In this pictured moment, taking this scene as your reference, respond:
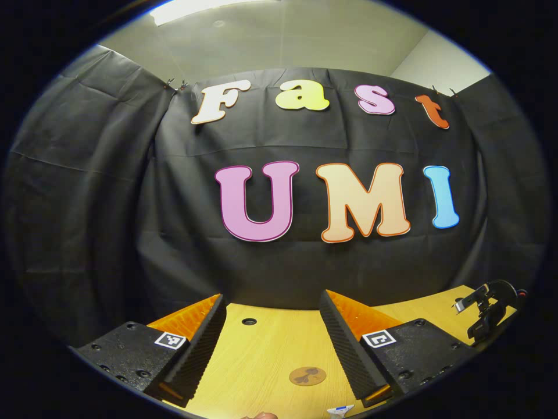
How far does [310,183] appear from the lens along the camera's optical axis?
631mm

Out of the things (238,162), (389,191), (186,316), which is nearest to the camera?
(186,316)

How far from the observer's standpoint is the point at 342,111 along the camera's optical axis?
68.2cm

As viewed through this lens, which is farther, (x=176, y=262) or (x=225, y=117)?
(x=225, y=117)

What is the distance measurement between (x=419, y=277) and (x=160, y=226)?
3.494ft

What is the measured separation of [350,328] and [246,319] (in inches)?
23.47

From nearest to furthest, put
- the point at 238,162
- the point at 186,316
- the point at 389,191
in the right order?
the point at 186,316 → the point at 389,191 → the point at 238,162

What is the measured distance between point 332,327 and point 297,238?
524mm

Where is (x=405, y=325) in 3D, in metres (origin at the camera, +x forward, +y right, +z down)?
(0.062, 0.068, 0.069)

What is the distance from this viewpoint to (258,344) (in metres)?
0.390

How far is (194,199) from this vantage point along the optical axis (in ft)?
2.215

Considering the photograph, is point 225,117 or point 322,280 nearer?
point 322,280

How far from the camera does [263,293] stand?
0.634m

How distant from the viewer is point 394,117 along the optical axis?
634 mm

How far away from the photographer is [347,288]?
0.590 meters

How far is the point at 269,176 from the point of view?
2.108ft

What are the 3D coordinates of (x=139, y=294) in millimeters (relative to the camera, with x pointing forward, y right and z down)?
(568, -615, 423)

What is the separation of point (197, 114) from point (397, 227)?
1059mm

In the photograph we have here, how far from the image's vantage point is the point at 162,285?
0.604m

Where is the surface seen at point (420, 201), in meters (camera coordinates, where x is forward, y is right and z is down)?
(0.561, 0.543, -0.040)

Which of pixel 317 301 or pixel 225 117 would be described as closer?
pixel 317 301

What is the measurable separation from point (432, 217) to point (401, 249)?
19.6cm

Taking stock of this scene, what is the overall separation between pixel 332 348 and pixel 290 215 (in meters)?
0.494
